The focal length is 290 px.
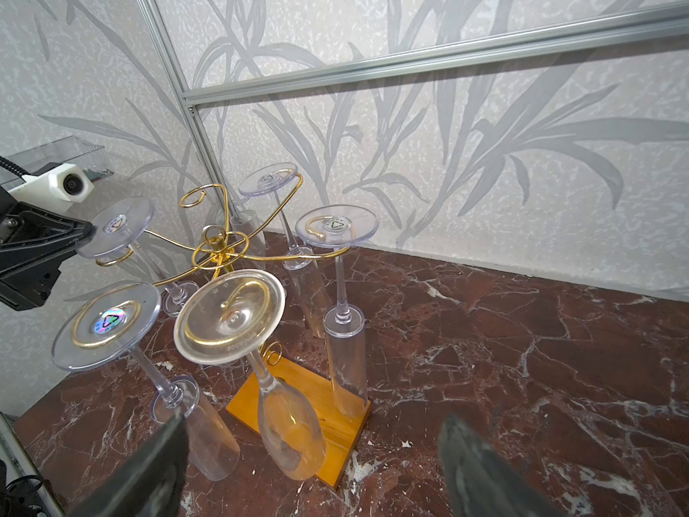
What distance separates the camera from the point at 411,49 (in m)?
0.535

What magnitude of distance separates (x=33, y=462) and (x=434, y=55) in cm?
95.1

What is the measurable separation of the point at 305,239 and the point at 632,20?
1.624 ft

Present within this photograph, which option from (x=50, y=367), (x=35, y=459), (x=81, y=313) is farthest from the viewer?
(x=50, y=367)

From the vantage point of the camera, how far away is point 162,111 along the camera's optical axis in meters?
0.750

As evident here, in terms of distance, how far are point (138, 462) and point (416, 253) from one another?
2.401 feet

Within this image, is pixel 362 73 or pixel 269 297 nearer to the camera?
pixel 269 297

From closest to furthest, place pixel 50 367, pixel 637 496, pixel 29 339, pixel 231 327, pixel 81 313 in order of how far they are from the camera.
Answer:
1. pixel 231 327
2. pixel 81 313
3. pixel 637 496
4. pixel 29 339
5. pixel 50 367

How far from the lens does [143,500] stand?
0.064 metres

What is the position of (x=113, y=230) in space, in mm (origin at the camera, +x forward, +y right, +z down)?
(232, -203, -23)

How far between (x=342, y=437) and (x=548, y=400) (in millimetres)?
300

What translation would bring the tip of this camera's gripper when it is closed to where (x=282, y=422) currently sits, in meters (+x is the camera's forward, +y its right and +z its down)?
(0.146, -0.041, 0.078)

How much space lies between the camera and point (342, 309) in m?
0.310

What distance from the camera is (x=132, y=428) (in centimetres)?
47.9

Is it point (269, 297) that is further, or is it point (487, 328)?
point (487, 328)

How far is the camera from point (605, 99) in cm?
48.2

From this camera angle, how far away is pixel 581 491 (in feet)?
1.231

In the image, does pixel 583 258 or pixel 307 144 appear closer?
pixel 583 258

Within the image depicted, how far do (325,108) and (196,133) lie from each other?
42.6 centimetres

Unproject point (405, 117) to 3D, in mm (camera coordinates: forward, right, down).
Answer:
(605, 118, -265)

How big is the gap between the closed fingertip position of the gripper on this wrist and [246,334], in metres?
0.086

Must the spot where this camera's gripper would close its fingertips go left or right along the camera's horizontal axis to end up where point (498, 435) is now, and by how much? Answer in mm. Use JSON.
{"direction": "right", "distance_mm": 219}

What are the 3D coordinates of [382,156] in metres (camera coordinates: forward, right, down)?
(0.673, 0.079, -0.215)

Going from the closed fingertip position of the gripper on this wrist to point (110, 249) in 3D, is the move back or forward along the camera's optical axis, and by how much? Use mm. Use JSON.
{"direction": "forward", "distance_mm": 123}

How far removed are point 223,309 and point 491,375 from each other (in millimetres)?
457

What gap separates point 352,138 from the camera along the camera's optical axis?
675 mm

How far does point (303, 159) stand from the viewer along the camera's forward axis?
0.764 m
